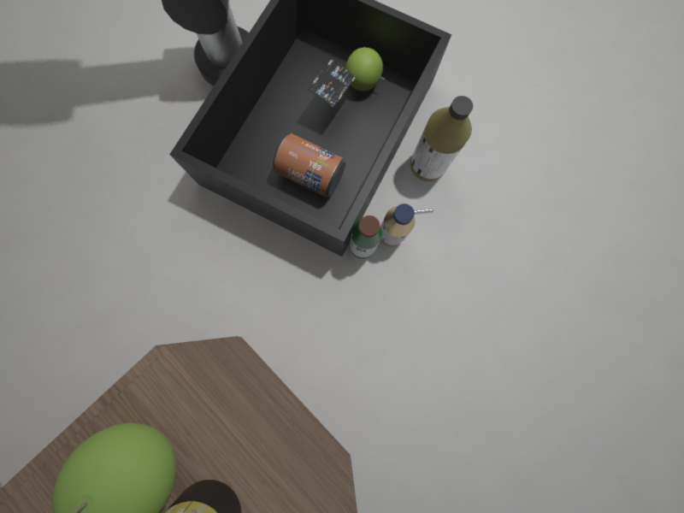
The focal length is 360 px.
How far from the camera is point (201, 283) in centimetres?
63.0

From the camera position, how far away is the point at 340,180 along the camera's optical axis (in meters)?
0.668

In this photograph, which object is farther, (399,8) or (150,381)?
(399,8)

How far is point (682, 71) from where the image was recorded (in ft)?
2.396

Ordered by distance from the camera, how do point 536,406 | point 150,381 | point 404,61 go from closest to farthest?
point 150,381, point 536,406, point 404,61

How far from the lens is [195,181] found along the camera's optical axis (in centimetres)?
66.5

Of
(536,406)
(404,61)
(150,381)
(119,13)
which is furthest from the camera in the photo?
(119,13)

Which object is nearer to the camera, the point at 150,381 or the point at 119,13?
the point at 150,381

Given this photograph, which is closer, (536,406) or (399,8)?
(536,406)

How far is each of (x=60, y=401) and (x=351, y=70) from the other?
755mm

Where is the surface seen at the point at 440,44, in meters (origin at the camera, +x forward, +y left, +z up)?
(0.592, -0.164, 0.351)

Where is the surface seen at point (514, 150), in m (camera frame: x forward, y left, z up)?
(0.690, -0.333, 0.206)

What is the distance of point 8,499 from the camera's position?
0.306 meters

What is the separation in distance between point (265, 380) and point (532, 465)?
0.457m

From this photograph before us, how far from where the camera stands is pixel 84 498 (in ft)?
0.792

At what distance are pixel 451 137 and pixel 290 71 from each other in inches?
14.63

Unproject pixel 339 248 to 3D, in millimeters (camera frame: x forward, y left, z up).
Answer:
(587, 5, 13)

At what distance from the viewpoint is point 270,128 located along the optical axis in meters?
0.685

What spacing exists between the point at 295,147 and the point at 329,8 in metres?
0.279

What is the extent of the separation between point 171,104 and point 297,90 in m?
0.247

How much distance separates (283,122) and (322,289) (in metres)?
0.331

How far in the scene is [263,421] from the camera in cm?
38.9

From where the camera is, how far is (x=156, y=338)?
0.611m
